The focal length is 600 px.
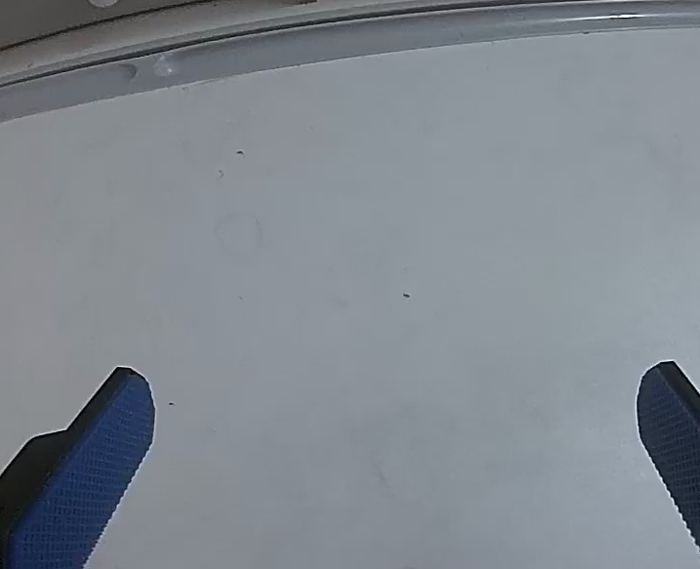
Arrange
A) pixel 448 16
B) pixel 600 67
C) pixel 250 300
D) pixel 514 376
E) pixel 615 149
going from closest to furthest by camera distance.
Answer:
pixel 514 376, pixel 250 300, pixel 615 149, pixel 600 67, pixel 448 16

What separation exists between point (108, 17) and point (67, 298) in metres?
0.227

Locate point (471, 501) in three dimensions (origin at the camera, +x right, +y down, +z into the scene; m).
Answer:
(0.037, 0.070, 0.180)

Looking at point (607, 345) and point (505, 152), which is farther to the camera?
point (505, 152)

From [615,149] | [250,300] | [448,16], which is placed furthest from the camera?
[448,16]

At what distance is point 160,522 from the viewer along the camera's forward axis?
0.596 ft

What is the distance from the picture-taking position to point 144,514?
0.601ft

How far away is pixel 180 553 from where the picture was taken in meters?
0.175

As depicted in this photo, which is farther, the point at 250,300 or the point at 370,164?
the point at 370,164

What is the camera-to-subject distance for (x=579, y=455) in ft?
0.603

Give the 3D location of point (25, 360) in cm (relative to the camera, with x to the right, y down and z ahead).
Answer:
(-13.2, 3.4, 21.9)

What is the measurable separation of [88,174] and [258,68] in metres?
0.113

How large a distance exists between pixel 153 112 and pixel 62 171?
0.060 metres

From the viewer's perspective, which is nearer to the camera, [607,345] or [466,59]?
[607,345]

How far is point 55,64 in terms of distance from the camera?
0.341m

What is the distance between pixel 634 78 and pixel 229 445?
0.920 feet

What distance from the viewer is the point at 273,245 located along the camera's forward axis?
245 mm

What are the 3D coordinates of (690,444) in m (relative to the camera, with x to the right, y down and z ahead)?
(0.054, 0.028, 0.084)

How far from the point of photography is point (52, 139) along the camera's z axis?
300 mm

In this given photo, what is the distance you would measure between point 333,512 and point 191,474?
0.049 meters

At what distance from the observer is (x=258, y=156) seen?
27.8 centimetres

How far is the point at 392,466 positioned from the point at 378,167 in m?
0.137

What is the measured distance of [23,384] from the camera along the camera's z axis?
21.3 cm
